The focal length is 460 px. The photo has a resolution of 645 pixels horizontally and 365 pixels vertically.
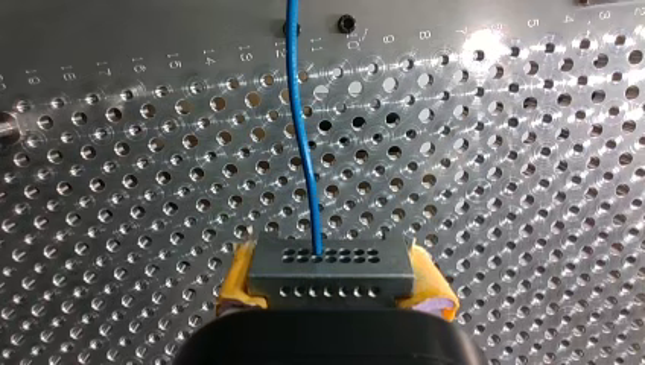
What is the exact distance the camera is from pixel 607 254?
0.301 meters

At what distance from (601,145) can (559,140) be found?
27 mm

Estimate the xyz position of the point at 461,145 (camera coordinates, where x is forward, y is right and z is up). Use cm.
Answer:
(28.1, 8.4, 3.1)

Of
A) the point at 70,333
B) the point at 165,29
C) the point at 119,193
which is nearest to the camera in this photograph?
the point at 165,29

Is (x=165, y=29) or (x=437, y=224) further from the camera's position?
(x=437, y=224)

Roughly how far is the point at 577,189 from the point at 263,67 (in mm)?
205

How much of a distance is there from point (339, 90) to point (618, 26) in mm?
160

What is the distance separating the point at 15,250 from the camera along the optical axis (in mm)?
290

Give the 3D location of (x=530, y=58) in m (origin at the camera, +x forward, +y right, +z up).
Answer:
(0.261, 0.117, 0.078)

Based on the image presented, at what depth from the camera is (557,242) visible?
0.297 metres

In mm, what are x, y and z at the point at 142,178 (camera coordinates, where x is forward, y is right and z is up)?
(277, -110, 10)

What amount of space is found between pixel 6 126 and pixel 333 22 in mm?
191

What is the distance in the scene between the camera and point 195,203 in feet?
0.928

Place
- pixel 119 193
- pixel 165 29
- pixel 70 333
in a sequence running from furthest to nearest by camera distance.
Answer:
pixel 70 333 → pixel 119 193 → pixel 165 29

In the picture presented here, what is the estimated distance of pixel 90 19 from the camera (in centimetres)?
24.9

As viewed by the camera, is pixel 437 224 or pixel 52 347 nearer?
pixel 437 224

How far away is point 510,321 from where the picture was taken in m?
0.318

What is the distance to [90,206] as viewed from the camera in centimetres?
28.2

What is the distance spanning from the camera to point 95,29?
0.251 m

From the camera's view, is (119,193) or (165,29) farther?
(119,193)

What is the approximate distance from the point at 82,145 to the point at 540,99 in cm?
26.9

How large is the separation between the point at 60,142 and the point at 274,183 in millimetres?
127

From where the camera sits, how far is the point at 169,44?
25.4cm
